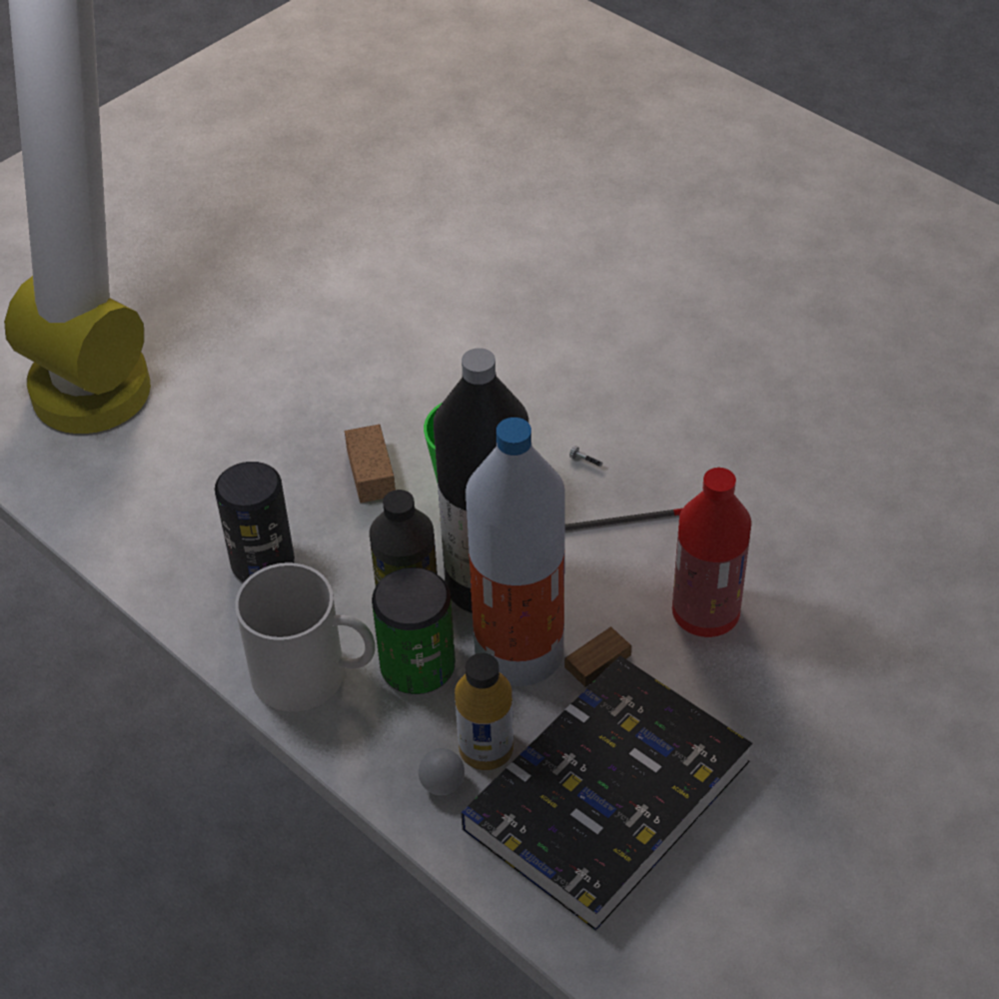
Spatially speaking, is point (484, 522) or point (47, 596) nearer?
point (484, 522)

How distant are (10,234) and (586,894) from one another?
1157mm

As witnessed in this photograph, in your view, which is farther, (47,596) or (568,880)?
(47,596)

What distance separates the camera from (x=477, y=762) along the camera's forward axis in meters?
1.635

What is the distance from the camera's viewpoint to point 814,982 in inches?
58.80

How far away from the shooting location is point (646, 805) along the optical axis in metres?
1.577

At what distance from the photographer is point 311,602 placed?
170.1 centimetres

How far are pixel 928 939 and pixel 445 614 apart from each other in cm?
51.3

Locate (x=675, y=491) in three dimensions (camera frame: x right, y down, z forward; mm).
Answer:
(187, -9, 1869)

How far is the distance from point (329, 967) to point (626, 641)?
1.030m

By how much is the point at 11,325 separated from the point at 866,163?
1072 millimetres

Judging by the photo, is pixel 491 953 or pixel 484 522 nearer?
pixel 484 522

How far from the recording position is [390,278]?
2.106 meters

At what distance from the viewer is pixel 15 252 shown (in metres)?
2.154

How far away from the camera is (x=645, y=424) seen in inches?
76.20

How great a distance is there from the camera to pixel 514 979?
2.500 metres

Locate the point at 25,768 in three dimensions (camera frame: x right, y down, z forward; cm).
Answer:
(-74.1, 42.1, 275.5)
